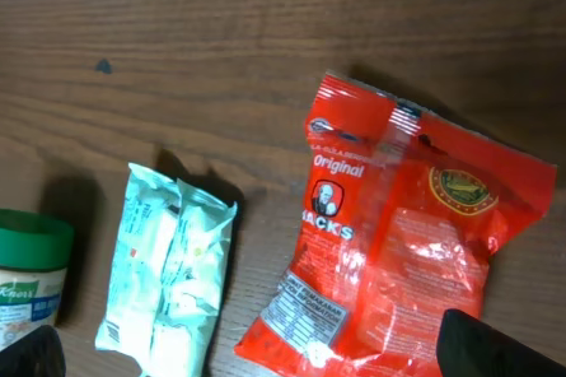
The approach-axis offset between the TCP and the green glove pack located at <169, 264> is 13.2 cm.
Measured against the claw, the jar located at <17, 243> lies left.
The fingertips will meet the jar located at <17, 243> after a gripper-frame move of 13.6 cm left, 5.5 cm down and 14.4 cm forward.
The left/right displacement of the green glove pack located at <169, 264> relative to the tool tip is 4.2 cm left.
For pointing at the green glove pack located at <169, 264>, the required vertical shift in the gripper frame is down.
